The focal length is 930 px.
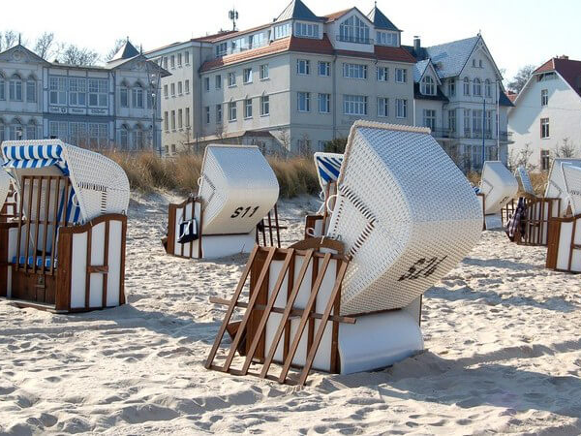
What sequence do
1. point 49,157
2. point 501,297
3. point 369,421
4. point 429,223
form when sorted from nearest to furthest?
point 369,421 → point 429,223 → point 49,157 → point 501,297

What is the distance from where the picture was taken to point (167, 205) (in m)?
24.9

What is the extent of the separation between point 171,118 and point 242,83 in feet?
27.0

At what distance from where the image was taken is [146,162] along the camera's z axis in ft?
87.6

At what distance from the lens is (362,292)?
6736 mm

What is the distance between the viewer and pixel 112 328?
28.6 feet

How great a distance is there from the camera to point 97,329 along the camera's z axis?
866 centimetres

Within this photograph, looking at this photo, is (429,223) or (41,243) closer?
(429,223)

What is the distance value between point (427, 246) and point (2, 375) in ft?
10.2

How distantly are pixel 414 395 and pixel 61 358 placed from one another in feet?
9.25

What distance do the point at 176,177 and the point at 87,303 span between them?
16.9 metres

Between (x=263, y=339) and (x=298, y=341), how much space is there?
1.86 ft

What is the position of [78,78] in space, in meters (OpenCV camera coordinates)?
(-12.07, -7.93, 52.71)

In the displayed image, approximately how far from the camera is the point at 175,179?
26.4 m

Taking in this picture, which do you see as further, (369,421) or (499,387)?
(499,387)

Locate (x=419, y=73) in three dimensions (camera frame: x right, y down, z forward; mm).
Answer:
(8365, -9372, 60302)

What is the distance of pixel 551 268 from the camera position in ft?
49.7

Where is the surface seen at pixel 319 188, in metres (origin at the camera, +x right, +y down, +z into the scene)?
(0.86, -0.89, 27.96)

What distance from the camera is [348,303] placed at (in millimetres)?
6828

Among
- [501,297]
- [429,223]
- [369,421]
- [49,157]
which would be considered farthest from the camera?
[501,297]

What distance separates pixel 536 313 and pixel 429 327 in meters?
1.88

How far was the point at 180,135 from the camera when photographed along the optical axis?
60133 mm

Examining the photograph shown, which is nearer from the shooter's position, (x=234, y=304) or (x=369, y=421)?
(x=369, y=421)
